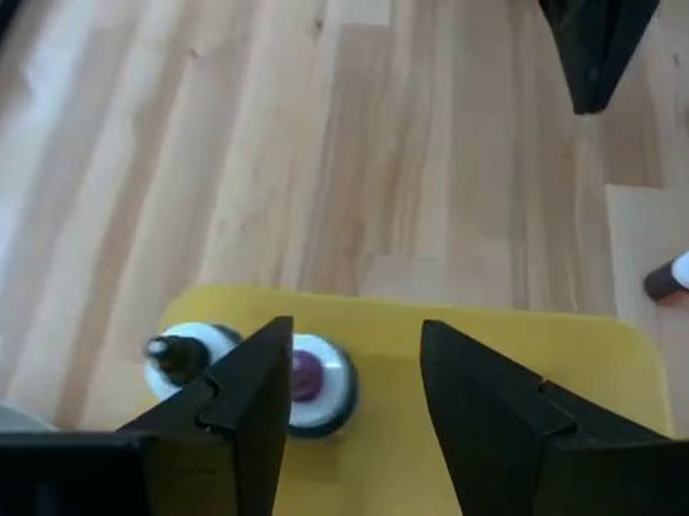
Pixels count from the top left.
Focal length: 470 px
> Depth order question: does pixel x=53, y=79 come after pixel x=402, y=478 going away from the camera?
Yes.
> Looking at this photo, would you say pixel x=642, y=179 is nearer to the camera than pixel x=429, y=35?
Yes.
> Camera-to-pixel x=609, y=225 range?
Approximately 0.260 m.
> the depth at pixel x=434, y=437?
The camera is 0.220 m from pixel x=434, y=437.
